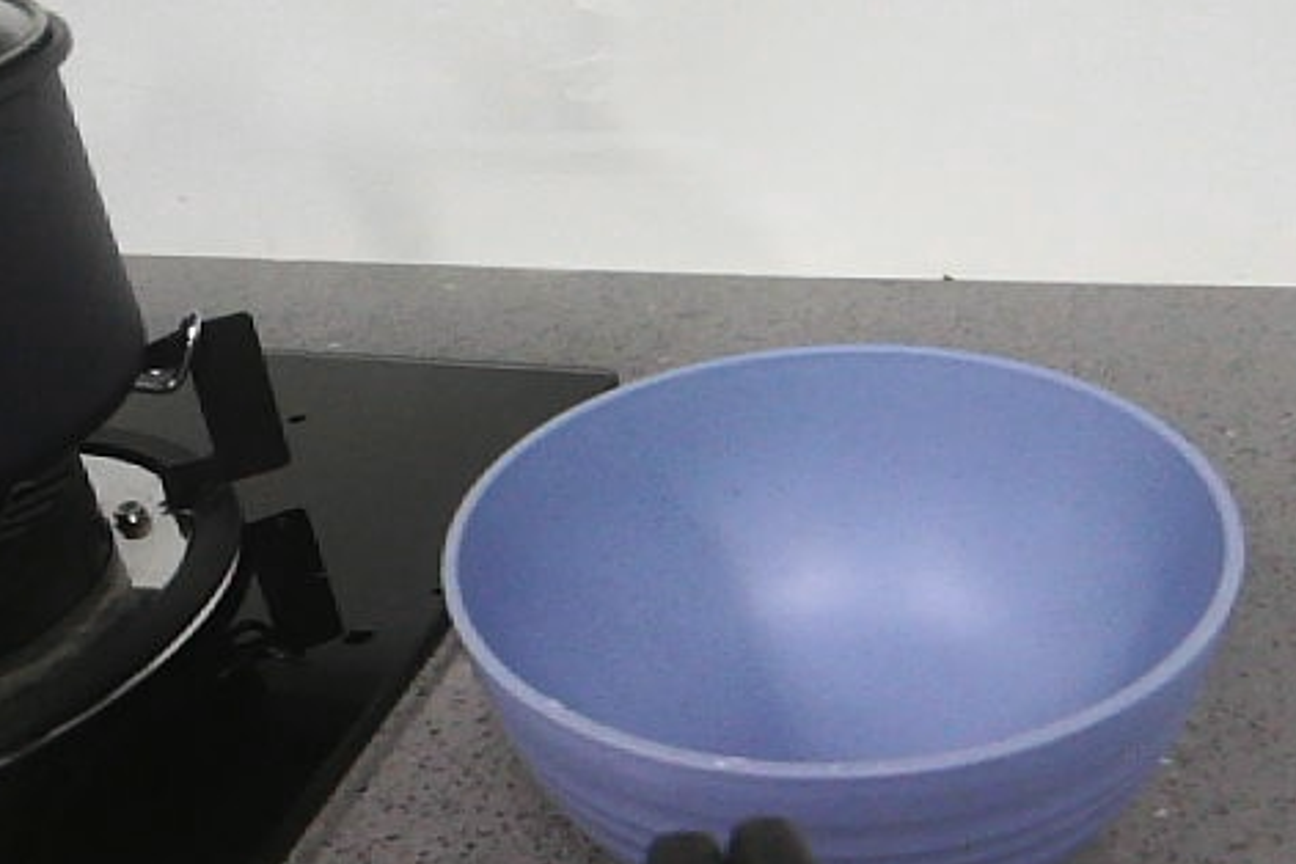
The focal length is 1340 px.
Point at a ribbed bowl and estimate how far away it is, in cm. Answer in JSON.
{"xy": [898, 601], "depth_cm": 32.5}
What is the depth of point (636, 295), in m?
0.540
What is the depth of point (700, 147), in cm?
53.2
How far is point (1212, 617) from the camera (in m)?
0.219
